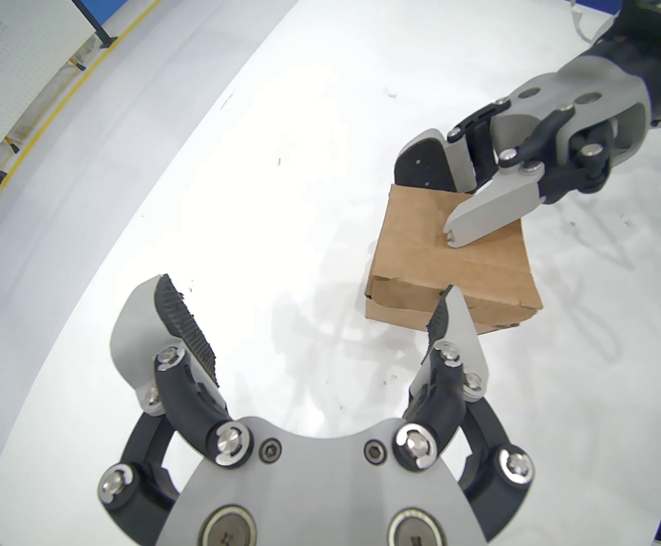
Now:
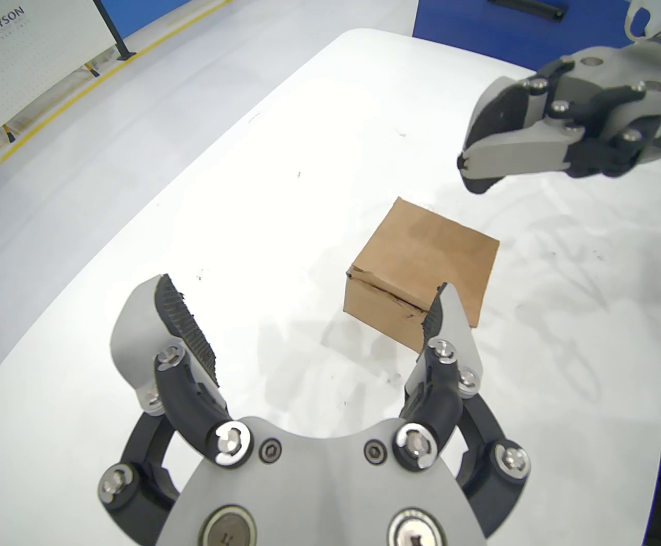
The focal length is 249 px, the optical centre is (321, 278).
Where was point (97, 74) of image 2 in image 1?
[83, 68]
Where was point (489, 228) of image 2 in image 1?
hidden
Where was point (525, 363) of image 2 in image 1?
[539, 351]
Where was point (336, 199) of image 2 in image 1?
[325, 184]
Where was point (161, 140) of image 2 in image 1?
[156, 127]
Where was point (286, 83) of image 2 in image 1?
[262, 51]
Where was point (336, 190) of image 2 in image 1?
[325, 172]
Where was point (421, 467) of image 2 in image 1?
on the gripper
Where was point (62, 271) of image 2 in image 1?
[88, 272]
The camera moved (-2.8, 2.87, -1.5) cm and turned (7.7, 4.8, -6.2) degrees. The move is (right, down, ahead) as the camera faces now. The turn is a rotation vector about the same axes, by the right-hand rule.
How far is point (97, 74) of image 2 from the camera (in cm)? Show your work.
In image 1: (83, 68)
Lens distortion: too large to triangulate
Estimated depth ≈ 184.5 cm
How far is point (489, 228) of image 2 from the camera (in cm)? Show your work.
In image 1: hidden, so can't triangulate
Estimated depth ≈ 27.2 cm
